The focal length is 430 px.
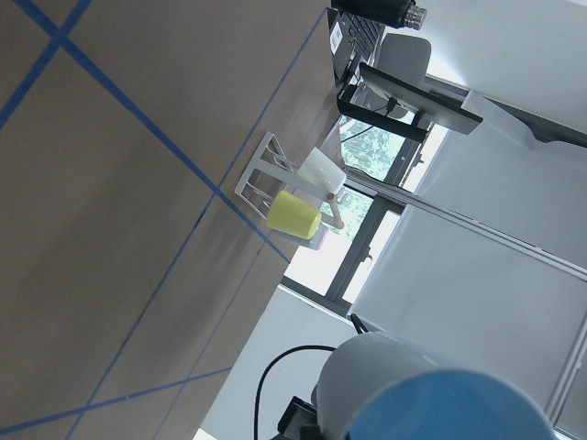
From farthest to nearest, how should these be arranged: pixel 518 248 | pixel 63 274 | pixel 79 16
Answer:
pixel 518 248
pixel 63 274
pixel 79 16

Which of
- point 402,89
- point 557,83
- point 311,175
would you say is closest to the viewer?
point 311,175

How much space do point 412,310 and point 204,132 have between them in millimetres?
2264

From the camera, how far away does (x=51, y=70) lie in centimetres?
34.8

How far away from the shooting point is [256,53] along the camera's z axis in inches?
24.95

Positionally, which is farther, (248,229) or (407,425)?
(248,229)

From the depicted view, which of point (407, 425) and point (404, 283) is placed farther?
point (404, 283)

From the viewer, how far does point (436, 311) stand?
8.434ft

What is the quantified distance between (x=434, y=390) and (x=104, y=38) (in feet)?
1.263

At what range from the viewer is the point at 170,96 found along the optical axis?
499mm

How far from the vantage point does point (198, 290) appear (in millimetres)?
840

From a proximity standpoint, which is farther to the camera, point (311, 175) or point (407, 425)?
point (311, 175)

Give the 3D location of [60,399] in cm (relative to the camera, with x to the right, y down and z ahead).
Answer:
(-31.4, 23.8, 57.2)

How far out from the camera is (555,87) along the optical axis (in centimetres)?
246.2

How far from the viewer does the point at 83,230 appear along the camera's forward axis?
1.527 ft

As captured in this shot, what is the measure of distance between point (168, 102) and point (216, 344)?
2.507 feet

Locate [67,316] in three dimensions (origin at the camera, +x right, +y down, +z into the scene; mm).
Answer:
(-270, 112, 508)

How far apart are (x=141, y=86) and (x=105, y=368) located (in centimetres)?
43.4

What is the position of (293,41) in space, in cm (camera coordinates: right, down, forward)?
(0.0, -31.0, 73.1)

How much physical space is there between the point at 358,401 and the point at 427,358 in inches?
1.32

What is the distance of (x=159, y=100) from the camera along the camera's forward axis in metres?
0.483

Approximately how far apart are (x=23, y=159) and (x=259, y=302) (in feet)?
3.306

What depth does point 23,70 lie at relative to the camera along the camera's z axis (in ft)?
1.069
